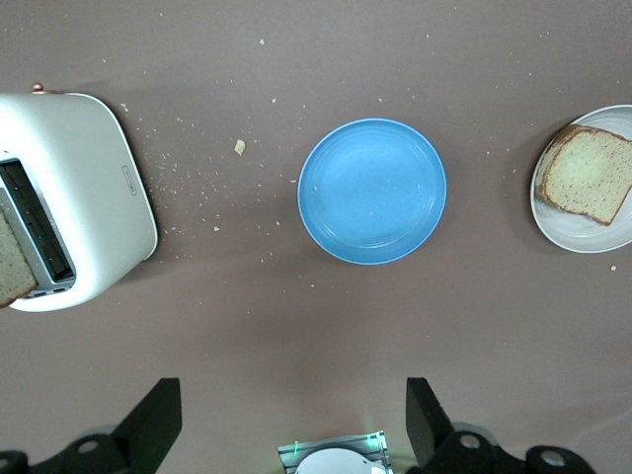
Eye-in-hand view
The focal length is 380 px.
- the toaster seen at [74, 197] distance (gripper tips): 33.7 cm
